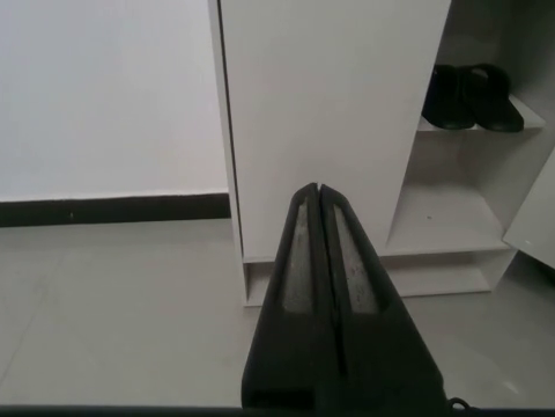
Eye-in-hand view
**What's the camera depth reading for the spot at x=183, y=361? [m] Digits only.**
0.704

**What's the camera depth reading for the spot at x=121, y=124? [m] Digits only.**
0.797

**What's the camera depth reading for the spot at x=42, y=89? [m] Digits only.**
0.742

**What's the camera depth reading for the spot at x=266, y=38? [m] Digits only.**
0.420

